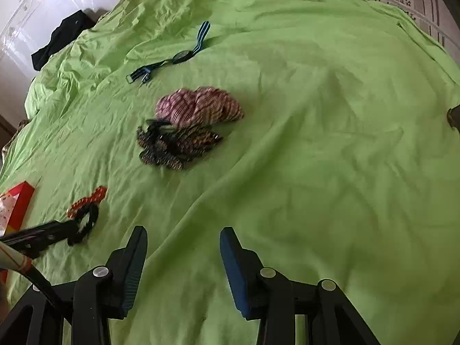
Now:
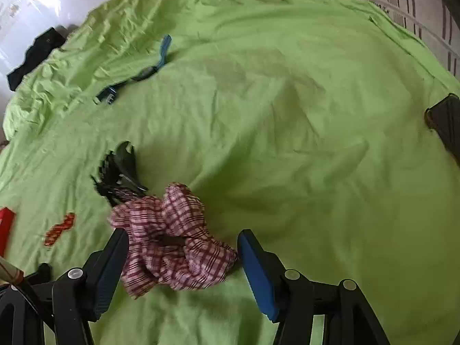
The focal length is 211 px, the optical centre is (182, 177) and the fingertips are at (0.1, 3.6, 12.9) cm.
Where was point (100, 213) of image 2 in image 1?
[138, 184]
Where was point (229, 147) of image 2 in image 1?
[282, 122]
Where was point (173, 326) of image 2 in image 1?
[225, 299]
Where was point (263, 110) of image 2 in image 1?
[311, 93]
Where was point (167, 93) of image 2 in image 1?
[208, 74]
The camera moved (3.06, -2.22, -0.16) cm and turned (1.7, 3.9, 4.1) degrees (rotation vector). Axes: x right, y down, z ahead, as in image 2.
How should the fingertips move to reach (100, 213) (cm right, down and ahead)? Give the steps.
Same point in image 1: (138, 184)
Lens distortion: too large to triangulate
Estimated depth ≈ 22.3 cm
Right of the camera ≈ -9.3 cm
Down from the camera ≈ 4.1 cm
Offset = (right, down, depth) - fingertips = (-9.3, 4.1, 22.3) - (0.1, 3.6, 12.9) = (-9.4, 0.5, 9.4) cm
Between the fingers? no
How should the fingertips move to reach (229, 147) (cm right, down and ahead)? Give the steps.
Same point in image 1: (282, 122)
Lens distortion: too large to triangulate
Estimated depth ≈ 16.1 cm
Right of the camera = (x - centre x) · depth / focal length = (229 - 182) · 16.1 / 211 = 3.6 cm
Down from the camera = (y - centre y) · depth / focal length = (147 - 177) · 16.1 / 211 = -2.3 cm
Offset = (right, down, depth) - fingertips = (3.6, -2.3, 16.1) - (0.1, 3.6, 12.9) = (3.5, -5.9, 3.2) cm
Between the fingers? no
